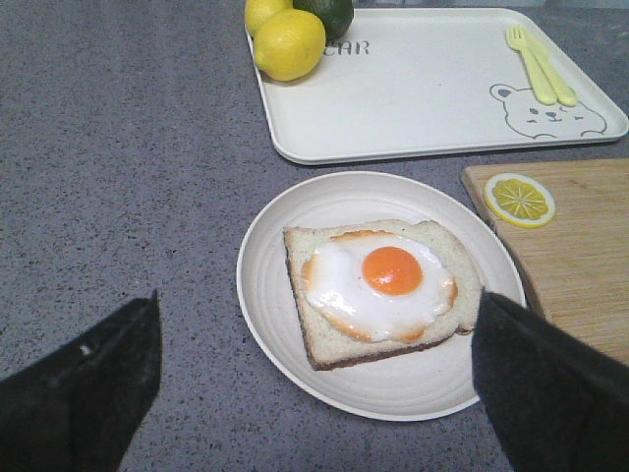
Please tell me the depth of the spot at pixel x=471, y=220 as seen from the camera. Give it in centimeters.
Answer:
It's roughly 37 cm from the lens.
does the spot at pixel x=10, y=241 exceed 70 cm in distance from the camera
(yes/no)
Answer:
no
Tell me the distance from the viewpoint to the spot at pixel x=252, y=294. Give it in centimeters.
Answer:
32 cm from the camera.
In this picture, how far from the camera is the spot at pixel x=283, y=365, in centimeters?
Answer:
About 28 cm.
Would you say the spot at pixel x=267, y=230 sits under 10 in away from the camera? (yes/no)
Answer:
no
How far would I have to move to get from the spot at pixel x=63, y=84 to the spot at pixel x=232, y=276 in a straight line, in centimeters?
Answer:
Best guess: 28 cm.
